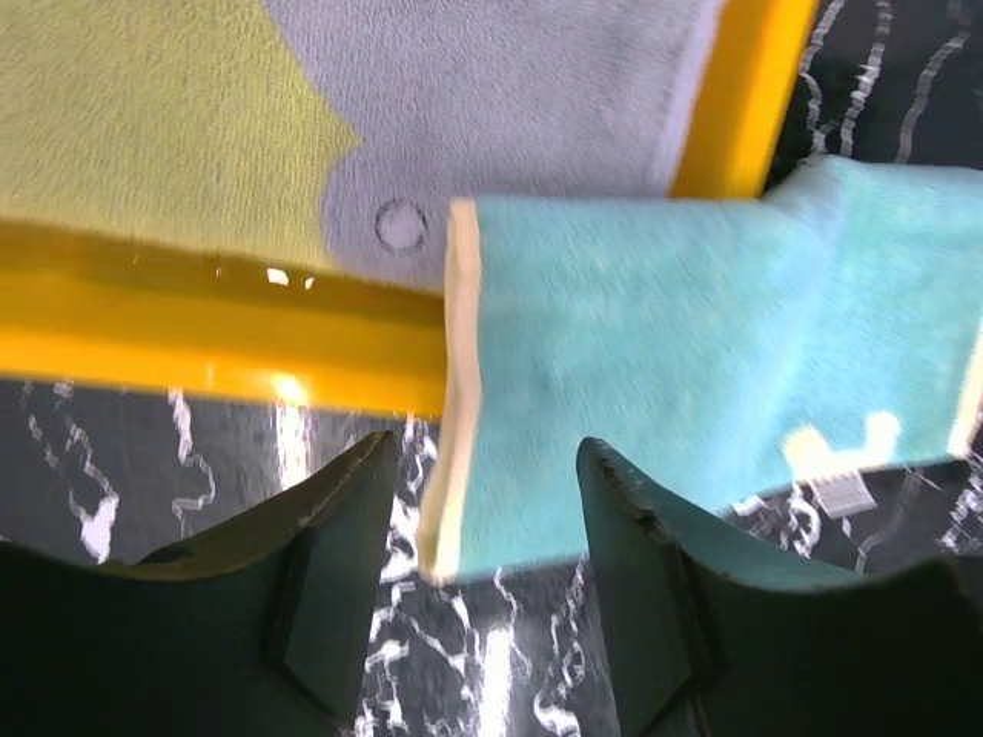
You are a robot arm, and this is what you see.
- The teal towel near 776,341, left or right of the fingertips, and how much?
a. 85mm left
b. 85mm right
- b
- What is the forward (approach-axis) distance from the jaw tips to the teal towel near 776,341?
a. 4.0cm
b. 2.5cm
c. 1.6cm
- a
